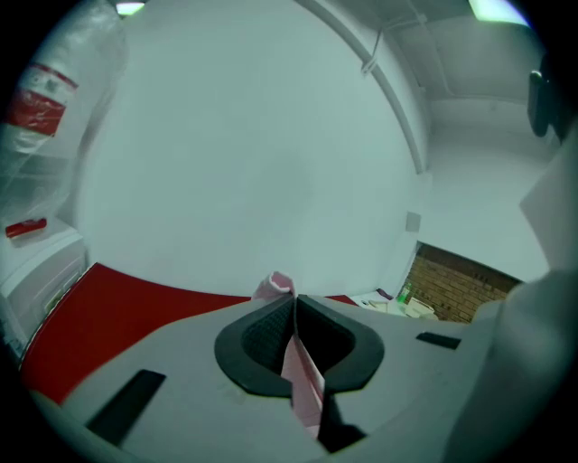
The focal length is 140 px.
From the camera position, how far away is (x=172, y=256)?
0.300m

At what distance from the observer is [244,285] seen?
437 millimetres

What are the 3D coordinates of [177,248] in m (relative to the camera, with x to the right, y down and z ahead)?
(-0.313, 0.052, 0.304)

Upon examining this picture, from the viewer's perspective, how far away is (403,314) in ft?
2.486

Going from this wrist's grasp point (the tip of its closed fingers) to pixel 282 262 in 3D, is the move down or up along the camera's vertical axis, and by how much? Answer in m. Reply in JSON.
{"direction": "down", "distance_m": 0.071}

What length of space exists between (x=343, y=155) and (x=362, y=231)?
0.427 meters

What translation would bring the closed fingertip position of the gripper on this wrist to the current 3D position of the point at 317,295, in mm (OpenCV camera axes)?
(119, 291, 554)

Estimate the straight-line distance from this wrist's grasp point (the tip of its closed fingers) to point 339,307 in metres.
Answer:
0.037

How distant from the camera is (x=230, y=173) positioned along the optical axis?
1.094 ft

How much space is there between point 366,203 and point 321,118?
47.8 centimetres

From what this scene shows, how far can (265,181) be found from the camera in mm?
388

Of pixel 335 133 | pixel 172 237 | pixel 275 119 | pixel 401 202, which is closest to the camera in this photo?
pixel 172 237

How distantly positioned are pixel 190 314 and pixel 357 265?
2.813 ft

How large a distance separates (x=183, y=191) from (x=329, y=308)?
15.34 inches

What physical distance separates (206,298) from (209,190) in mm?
324

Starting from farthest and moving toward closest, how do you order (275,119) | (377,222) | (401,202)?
(401,202)
(377,222)
(275,119)

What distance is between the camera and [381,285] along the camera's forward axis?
3.922 ft

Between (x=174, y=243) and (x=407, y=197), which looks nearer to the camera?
(x=174, y=243)

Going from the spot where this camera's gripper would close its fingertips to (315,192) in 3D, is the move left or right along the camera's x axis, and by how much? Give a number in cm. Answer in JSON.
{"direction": "right", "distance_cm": 7.6}

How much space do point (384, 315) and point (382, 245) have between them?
1090 mm

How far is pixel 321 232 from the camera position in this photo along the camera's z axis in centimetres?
55.9

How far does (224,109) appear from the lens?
272 millimetres

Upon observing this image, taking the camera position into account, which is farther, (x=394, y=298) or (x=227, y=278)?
(x=394, y=298)

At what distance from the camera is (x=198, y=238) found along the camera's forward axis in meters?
0.329

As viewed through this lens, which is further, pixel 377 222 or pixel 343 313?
pixel 377 222

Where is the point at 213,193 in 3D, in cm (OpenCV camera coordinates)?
(-20.9, -9.5, 32.4)

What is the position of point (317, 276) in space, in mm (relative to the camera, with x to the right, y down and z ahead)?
(116, 224, 622)
